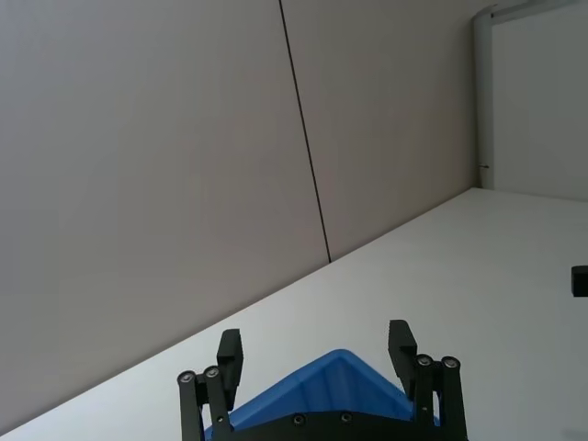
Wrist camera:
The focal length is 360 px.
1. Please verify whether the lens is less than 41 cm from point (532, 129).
no
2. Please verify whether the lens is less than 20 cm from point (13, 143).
no
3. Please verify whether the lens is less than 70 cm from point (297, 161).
yes
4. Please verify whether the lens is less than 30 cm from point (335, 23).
no
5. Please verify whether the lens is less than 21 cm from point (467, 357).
no
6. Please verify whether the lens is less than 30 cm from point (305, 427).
yes
